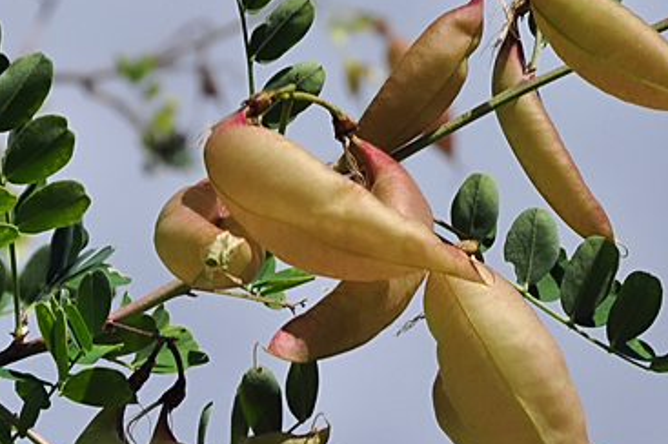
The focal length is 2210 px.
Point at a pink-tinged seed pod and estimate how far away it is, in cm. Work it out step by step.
Position in the image: (319, 211)
Edges: (202, 150), (475, 277)
Apparent size = √((475 − 202)² + (277 − 150)²) = 301 px
True size ≈ 5.5 cm
Distance from the camera = focal length × true size / apparent size = 2210 × 5.5 / 301 = 40.4 cm
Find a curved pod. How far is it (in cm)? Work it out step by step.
Position in the image: (545, 148)
Edges: (495, 55), (590, 235)
Apparent size = √((590 − 495)² + (235 − 55)²) = 204 px
True size ≈ 4.2 cm
Distance from the camera = focal length × true size / apparent size = 2210 × 4.2 / 204 = 45.5 cm
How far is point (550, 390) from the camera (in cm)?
40.7
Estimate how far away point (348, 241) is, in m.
0.398
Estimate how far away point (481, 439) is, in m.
0.411
